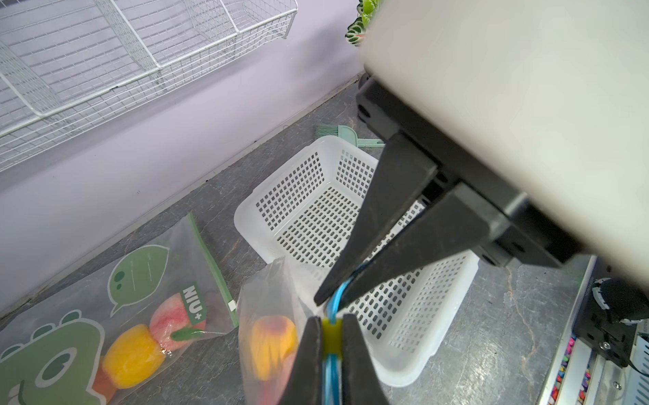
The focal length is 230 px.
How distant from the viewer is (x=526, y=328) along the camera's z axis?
39.0cm

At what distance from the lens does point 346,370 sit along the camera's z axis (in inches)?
2.73

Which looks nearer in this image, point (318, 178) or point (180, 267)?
point (180, 267)

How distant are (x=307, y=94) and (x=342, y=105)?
0.357 feet

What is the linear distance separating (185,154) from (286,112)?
288 millimetres

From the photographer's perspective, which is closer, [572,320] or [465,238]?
[465,238]

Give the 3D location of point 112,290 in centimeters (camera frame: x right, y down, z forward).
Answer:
(-35.4, 13.8, 39.1)

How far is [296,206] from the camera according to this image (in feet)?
1.638

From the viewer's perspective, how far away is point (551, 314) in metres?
0.400

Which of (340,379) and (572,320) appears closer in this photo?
(340,379)

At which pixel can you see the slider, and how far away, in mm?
(330, 337), 86 mm

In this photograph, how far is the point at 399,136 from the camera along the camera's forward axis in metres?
0.081

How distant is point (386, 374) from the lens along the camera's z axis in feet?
0.908

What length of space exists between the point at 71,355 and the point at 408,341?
46.7 centimetres

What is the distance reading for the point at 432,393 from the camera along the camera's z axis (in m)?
0.351

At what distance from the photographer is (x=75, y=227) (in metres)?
0.461

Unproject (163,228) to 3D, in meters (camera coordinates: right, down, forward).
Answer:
(-0.346, 0.052, 0.499)

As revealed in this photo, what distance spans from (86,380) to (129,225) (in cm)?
28.8
